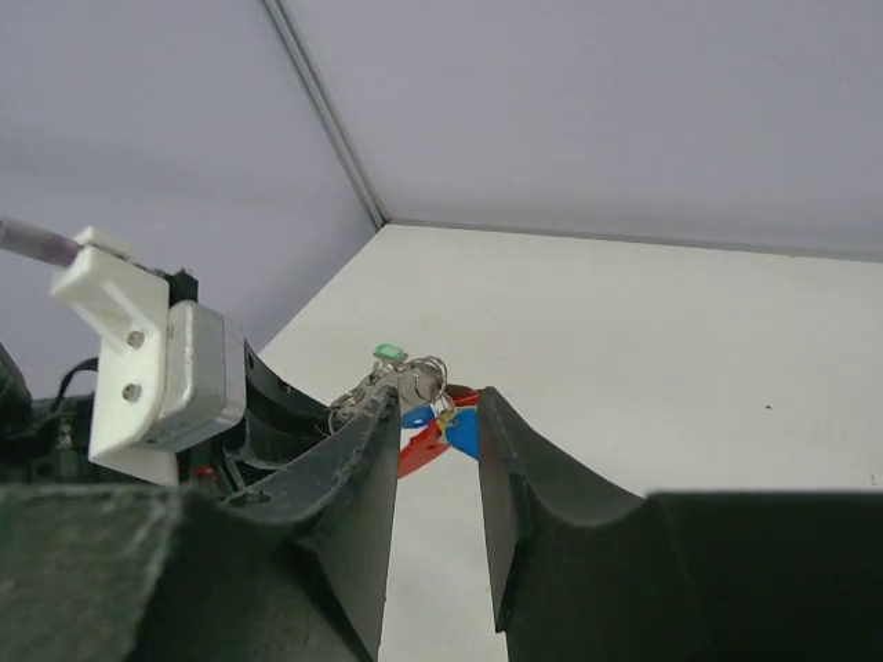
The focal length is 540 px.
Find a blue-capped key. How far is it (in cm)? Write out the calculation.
Position in the image: (461, 433)
Endpoints: (460, 412), (462, 451)
Size in pixels = sqrt((462 - 460)^2 + (451 - 412)^2) = 39 px
Real size: about 2.1 cm
Depth = focal length * real size / size in pixels = 540 * 2.1 / 39 = 29.1 cm
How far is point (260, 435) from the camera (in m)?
0.237
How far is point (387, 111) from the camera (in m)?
0.893
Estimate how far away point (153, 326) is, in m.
0.175
